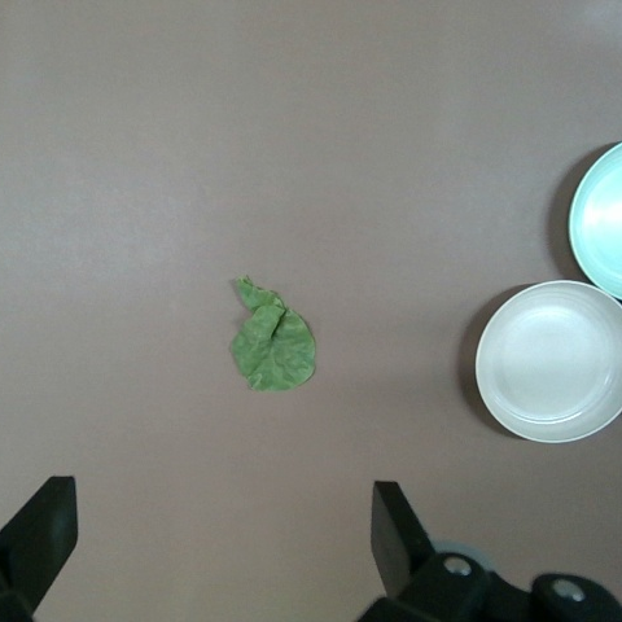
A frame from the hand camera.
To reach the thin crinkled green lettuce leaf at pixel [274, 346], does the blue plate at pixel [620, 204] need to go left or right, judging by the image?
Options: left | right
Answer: left
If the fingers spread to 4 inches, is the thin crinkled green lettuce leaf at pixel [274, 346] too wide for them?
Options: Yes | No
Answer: No
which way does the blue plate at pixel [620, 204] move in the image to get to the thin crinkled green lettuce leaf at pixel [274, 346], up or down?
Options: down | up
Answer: down
